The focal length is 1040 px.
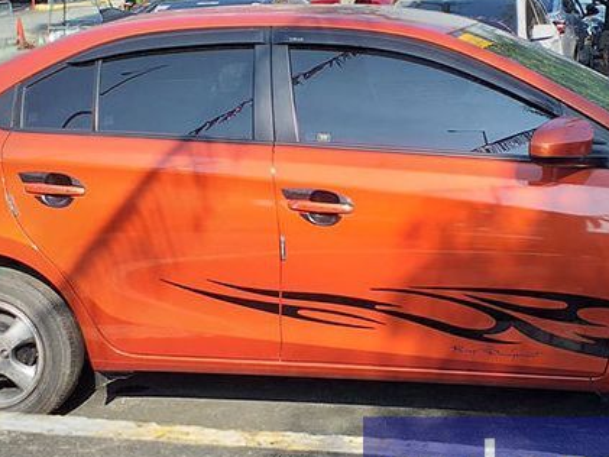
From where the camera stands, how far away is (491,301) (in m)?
3.80

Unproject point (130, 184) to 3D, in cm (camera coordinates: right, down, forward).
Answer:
(-66, -17, 404)

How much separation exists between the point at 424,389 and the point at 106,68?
1900 millimetres

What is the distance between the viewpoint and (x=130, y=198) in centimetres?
404

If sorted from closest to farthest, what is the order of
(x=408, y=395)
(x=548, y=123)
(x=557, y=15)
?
(x=548, y=123) < (x=408, y=395) < (x=557, y=15)

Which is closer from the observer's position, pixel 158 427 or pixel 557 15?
pixel 158 427

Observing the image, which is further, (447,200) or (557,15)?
(557,15)

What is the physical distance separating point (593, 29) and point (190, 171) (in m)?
15.1

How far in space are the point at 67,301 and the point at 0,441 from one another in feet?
1.92

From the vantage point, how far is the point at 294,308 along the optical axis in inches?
157

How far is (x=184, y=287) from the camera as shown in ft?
13.3

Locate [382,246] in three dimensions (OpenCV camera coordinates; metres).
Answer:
(0.29, 0.07, 3.81)

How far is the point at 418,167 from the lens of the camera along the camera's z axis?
3.82 m

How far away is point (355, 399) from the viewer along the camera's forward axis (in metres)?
4.45

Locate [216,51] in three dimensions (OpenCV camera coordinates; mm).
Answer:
(-350, -705, 4159)

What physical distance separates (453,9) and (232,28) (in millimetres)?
7680

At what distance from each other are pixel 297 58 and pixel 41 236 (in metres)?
1.22

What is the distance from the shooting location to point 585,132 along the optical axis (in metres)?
3.65

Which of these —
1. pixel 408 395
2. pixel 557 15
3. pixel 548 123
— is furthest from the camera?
pixel 557 15

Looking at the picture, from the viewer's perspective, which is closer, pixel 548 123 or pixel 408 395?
pixel 548 123

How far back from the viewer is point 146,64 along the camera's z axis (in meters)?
4.23

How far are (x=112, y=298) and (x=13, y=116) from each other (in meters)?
0.84

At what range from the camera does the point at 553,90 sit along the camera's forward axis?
3.88 m
